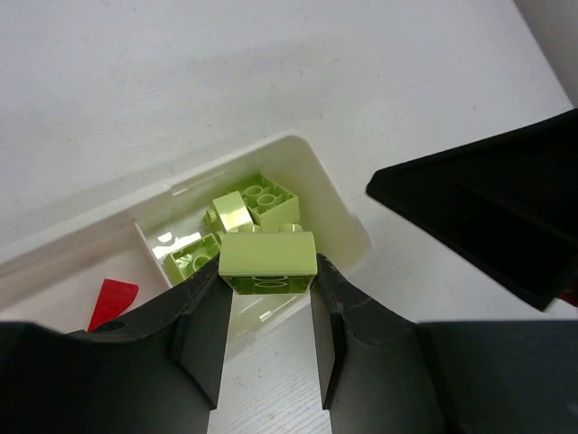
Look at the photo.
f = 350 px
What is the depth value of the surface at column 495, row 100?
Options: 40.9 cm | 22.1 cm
40.9 cm
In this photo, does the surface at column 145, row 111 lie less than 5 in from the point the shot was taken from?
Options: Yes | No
No
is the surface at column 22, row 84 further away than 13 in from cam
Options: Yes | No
No
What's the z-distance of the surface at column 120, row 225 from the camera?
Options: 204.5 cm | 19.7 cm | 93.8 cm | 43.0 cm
19.7 cm
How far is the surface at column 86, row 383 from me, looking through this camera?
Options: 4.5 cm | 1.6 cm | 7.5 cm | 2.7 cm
4.5 cm
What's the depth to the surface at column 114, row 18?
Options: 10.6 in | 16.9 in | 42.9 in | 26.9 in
10.6 in
